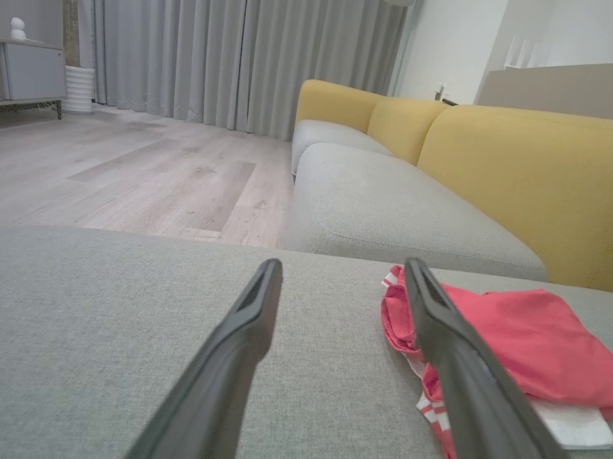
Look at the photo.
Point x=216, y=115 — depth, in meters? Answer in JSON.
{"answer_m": 3.472}
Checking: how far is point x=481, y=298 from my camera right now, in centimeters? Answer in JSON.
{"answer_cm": 27.3}
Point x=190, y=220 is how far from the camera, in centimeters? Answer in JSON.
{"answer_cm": 126.5}
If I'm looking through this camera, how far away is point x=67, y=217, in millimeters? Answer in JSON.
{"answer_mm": 1125}
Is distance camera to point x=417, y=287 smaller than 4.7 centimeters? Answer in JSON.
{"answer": false}
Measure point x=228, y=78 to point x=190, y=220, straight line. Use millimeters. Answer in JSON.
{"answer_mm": 2596}
